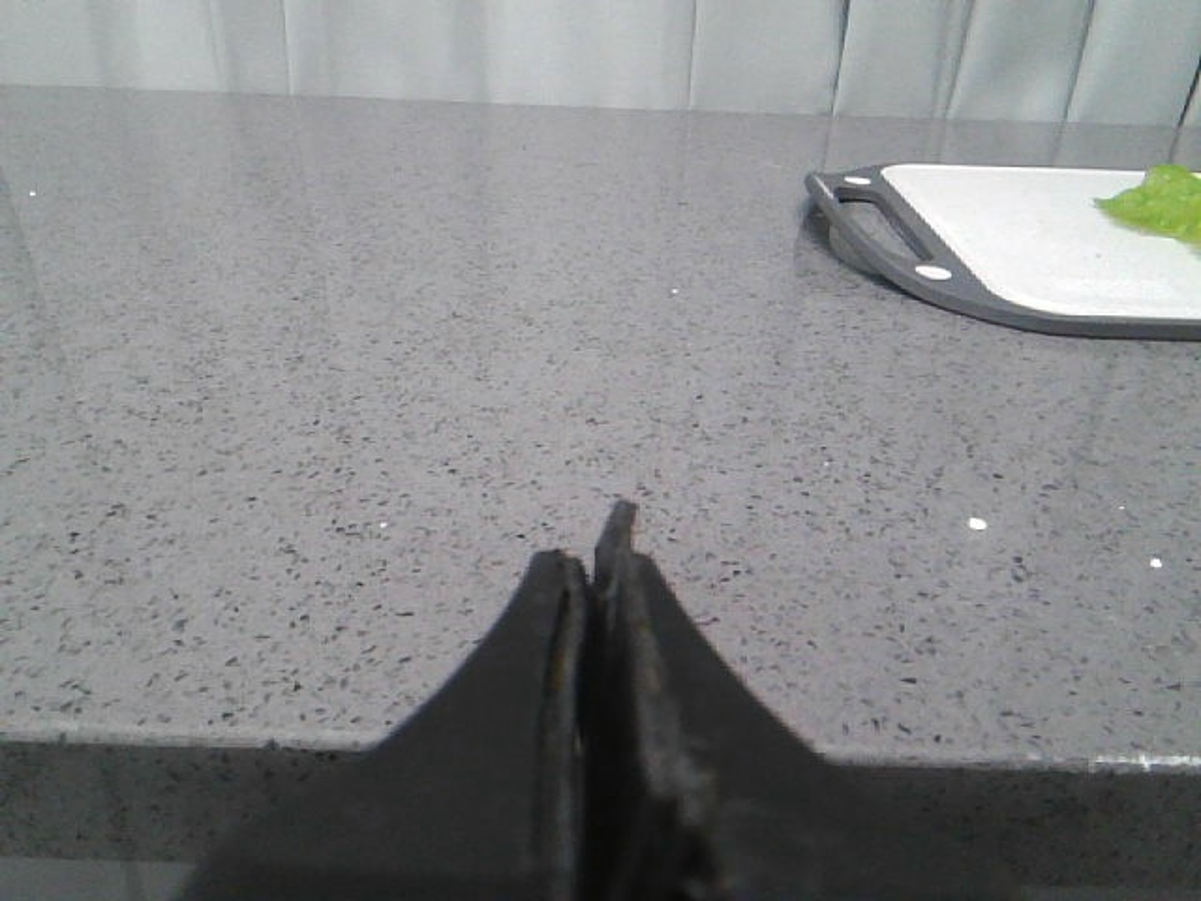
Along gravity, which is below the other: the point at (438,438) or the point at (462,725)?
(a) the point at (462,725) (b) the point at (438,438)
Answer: b
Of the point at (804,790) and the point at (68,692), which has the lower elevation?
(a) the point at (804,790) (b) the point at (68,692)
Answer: b
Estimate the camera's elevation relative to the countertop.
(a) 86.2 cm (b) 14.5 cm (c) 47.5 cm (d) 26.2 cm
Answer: b
